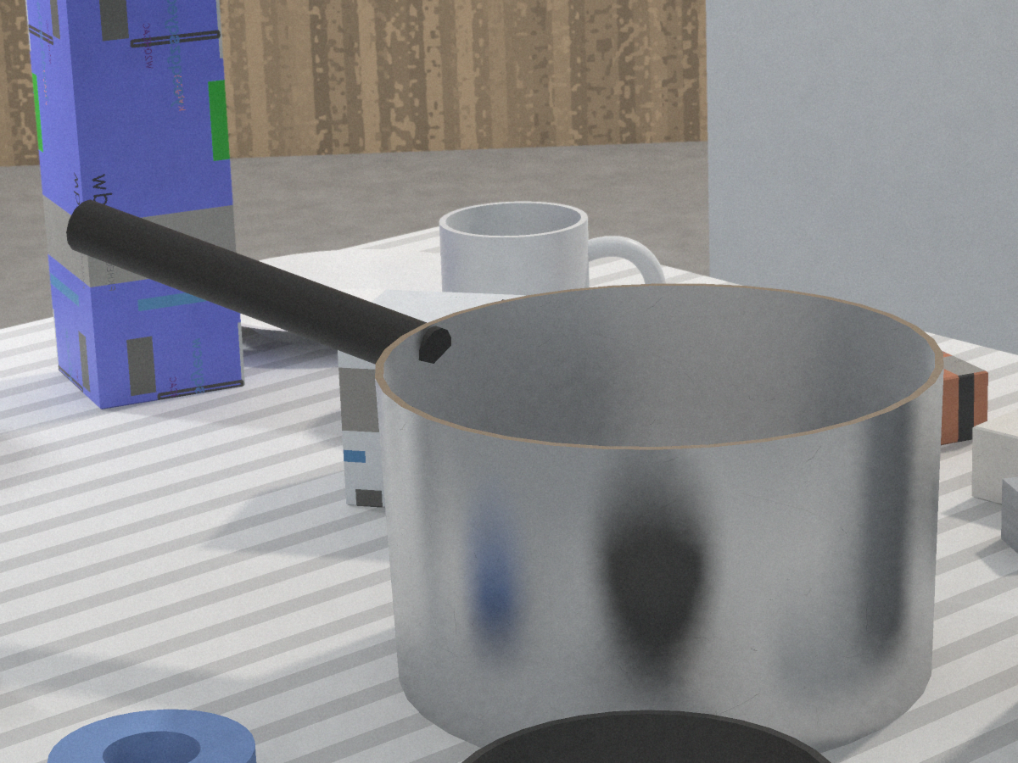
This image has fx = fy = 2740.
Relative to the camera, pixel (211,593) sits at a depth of 42 in.
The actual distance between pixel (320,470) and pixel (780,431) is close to 10 in.
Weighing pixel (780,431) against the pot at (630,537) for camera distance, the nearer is the pot at (630,537).
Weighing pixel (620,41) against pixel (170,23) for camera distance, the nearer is pixel (170,23).
